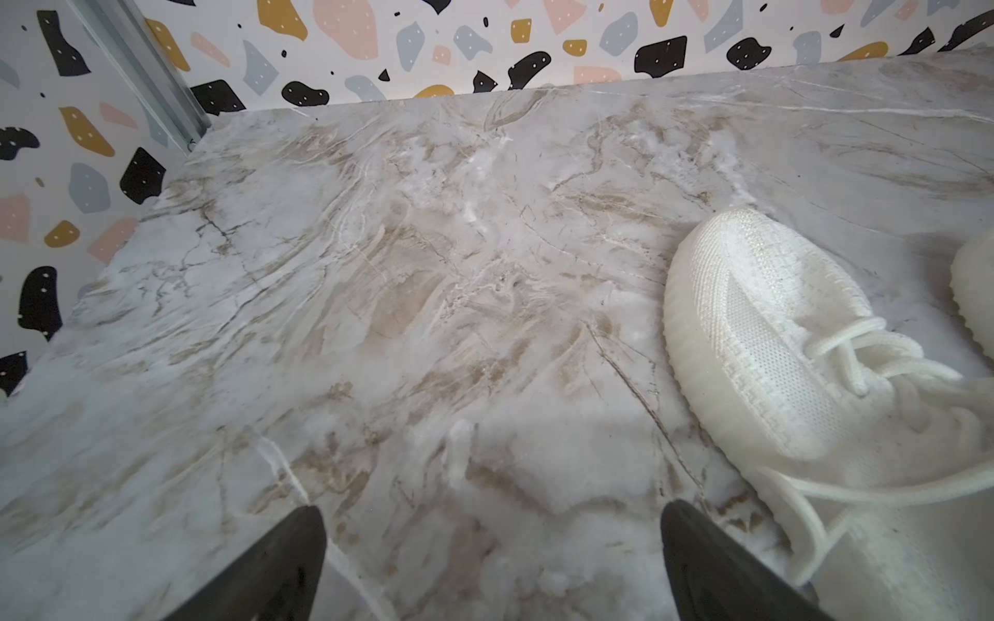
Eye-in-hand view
1. Needed: the hand-frame displacement taking the fingertips to the shoe at column 847, row 425.
right 4.9 in, up 0.2 in, forward 1.2 in
